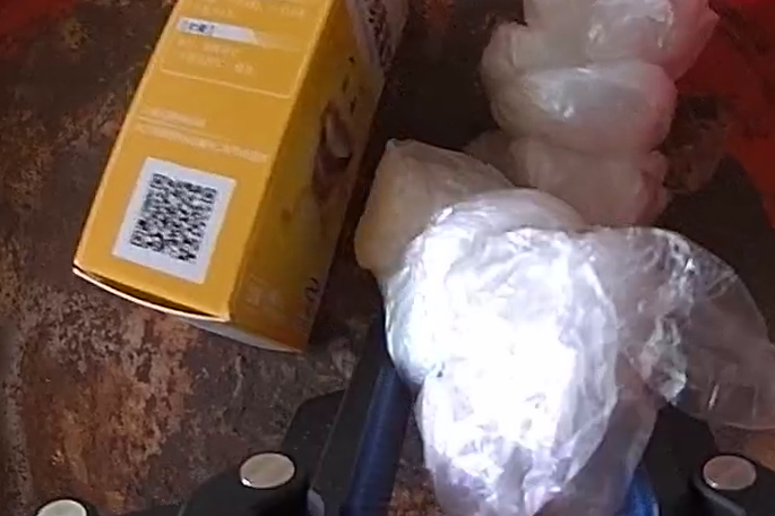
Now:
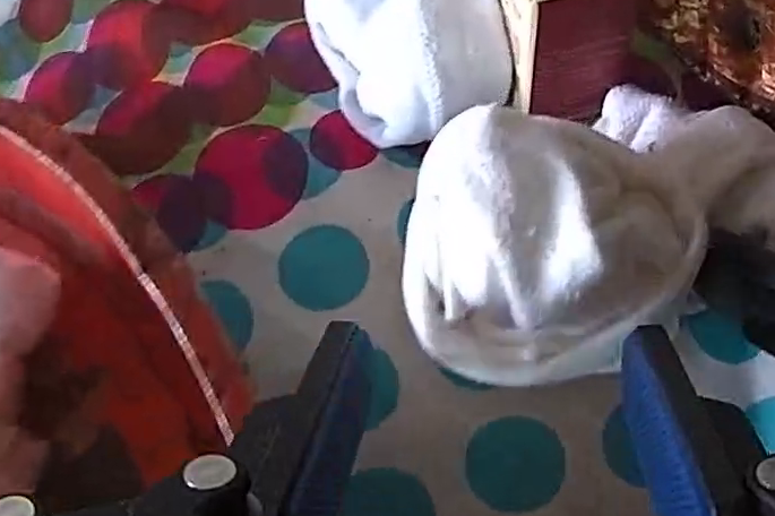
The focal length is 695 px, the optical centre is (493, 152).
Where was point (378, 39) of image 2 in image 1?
out of view
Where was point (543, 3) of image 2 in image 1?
out of view
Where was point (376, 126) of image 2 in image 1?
out of view
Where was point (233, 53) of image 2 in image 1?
out of view
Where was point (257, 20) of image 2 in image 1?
out of view
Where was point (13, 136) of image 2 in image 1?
out of view
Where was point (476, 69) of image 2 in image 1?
out of view
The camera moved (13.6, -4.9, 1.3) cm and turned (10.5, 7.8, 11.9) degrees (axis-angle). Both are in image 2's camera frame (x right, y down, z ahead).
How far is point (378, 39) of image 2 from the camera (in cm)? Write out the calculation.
In image 1: out of view, so can't triangulate
Depth ≈ 17.5 cm
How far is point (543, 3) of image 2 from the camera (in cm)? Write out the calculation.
In image 1: out of view, so can't triangulate
Depth ≈ 15.2 cm
